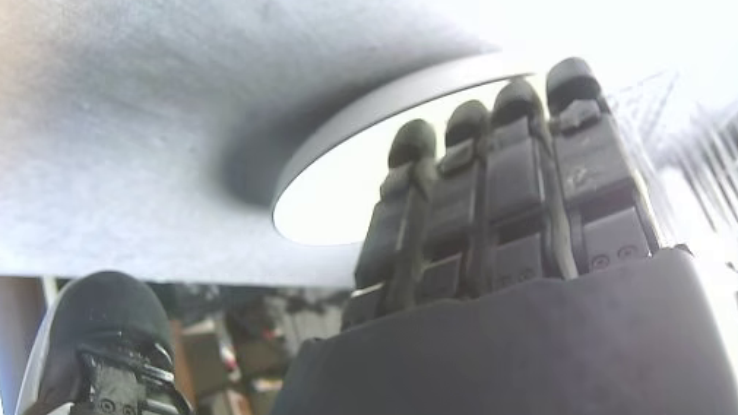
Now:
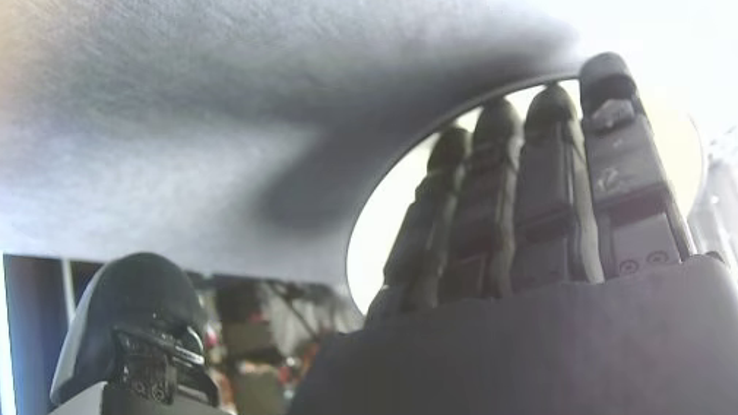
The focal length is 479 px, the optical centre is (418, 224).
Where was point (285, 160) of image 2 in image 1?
[201, 149]
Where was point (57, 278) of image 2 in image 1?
[40, 295]
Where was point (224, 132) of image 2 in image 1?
[122, 124]
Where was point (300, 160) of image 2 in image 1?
[217, 148]
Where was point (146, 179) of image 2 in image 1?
[62, 180]
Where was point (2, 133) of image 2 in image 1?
out of view
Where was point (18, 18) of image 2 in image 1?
out of view
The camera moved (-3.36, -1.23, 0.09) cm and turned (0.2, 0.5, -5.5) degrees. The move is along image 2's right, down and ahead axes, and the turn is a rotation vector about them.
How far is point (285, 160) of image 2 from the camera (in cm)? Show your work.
Same point in image 1: (201, 149)
Lens distortion: small
Corrected for the turn = (201, 149) rotated by (-0.2, -0.5, 5.5) degrees = (204, 130)
Parallax in x = 204 - 285 = -81 px
Pixels from centre = 204 - 418 = -214 px
Depth = (focal length · move right - pixels from centre · move ahead) / parallax = (479 · (-3.36) - (-214) · 0.09) / (-81) = (-1609.44 - (-19.26)) / (-81) = -1590.18 / (-81) = 19.6 cm
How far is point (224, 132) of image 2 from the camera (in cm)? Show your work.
Same point in image 1: (122, 124)
Lens distortion: small
Corrected for the turn = (122, 124) rotated by (-0.2, -0.5, 5.5) degrees = (127, 97)
Parallax in x = 127 - 224 = -97 px
Pixels from centre = 127 - 418 = -291 px
Depth = (focal length · move right - pixels from centre · move ahead) / parallax = (479 · (-3.36) - (-291) · 0.09) / (-97) = (-1609.44 - (-26.19)) / (-97) = -1583.25 / (-97) = 16.3 cm
